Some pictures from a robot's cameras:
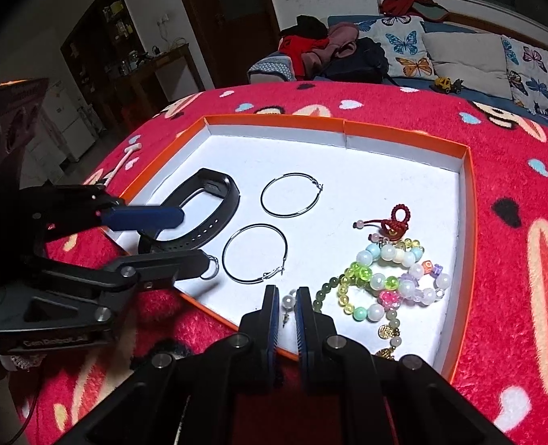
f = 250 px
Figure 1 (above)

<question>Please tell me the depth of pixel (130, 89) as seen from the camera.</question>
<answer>193.3 cm</answer>
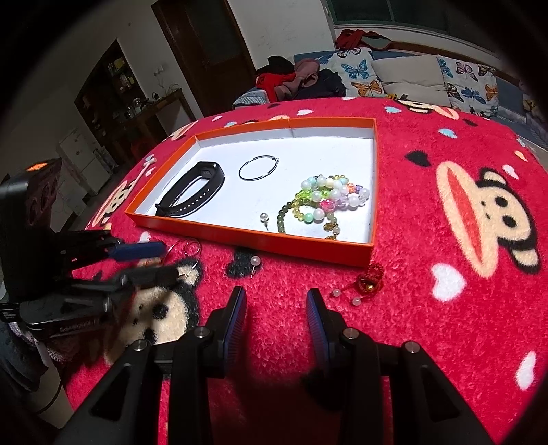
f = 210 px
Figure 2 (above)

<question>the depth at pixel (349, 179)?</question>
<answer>19.6 cm</answer>
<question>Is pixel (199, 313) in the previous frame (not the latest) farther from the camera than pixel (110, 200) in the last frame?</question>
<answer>No</answer>
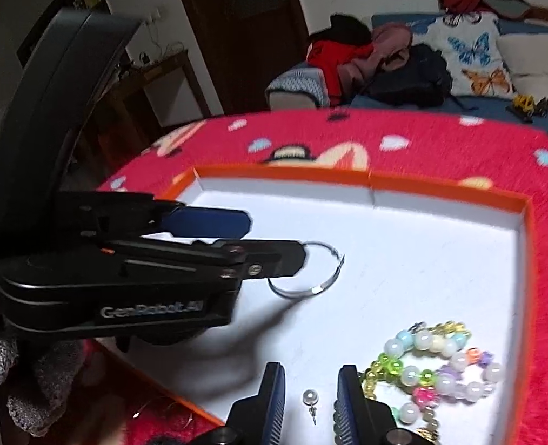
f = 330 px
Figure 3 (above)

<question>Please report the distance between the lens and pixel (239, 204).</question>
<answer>31.0 cm</answer>
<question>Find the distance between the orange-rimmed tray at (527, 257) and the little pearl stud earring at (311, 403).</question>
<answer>15.0 cm</answer>
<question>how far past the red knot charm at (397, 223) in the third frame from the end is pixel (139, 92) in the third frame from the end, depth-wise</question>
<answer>158.1 cm</answer>
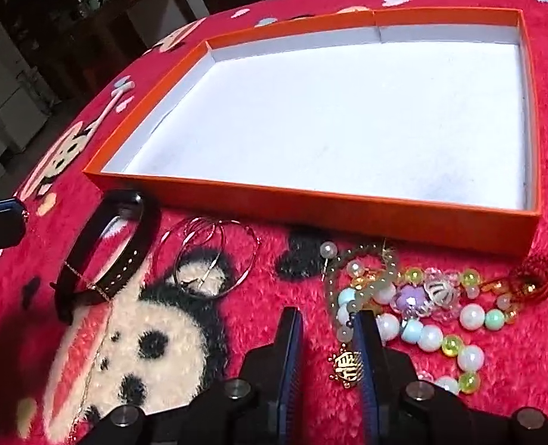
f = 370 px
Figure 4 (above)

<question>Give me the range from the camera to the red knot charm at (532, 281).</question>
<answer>11.1 cm</answer>
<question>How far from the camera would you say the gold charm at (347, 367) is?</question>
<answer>12.9 cm</answer>
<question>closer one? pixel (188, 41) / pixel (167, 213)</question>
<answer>Pixel (167, 213)</answer>
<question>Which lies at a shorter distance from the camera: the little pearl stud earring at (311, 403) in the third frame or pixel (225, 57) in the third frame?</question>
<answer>The little pearl stud earring at (311, 403) in the third frame</answer>
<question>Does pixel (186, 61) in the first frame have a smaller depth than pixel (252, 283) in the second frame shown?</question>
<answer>No</answer>
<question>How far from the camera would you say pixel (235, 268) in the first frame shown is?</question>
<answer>17.1 cm</answer>
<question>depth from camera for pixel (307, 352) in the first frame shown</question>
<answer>7.6 cm</answer>
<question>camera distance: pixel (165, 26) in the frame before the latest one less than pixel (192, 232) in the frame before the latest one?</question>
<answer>No</answer>
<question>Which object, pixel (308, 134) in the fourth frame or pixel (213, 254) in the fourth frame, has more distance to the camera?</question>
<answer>Pixel (308, 134) in the fourth frame</answer>
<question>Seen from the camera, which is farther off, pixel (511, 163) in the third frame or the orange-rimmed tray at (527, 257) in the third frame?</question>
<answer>Pixel (511, 163) in the third frame</answer>
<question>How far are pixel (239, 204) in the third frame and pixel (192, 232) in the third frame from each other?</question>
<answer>11.4 cm</answer>
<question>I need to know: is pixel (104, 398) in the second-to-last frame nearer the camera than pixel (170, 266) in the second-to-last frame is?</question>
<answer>No</answer>
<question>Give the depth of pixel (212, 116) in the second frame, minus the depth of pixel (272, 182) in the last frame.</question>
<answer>30.8 cm</answer>
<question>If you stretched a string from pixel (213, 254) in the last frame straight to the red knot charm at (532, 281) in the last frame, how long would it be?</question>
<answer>15.3 cm</answer>
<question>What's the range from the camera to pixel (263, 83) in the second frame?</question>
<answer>115.6 cm</answer>
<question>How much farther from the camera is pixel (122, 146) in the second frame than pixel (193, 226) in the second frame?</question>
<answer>188.7 cm</answer>
